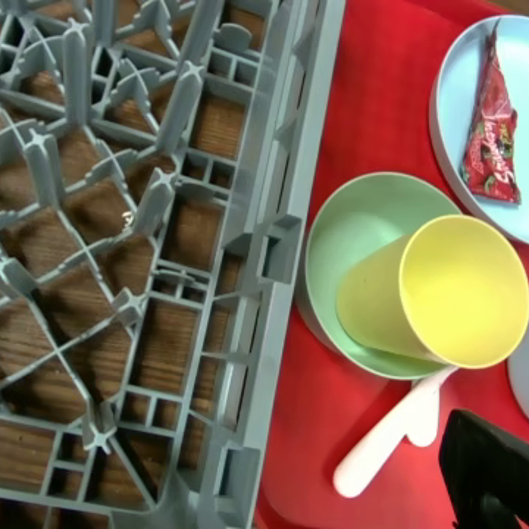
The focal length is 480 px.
**What's the along-axis gap between the gripper tips and the red snack wrapper? No need to be exact. Tell me briefly.**
0.27 m in the pointing direction.

**Estimate the straight-line distance from the gripper tips to the green bowl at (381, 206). No need to be exact. Tell me briefly.**
Roughly 0.25 m.

**How far is the cup at (434, 294) in front of your fingers, counting only the gripper's forward direction? No need to be exact. Tell me briefly.**
About 0.17 m, forward only.

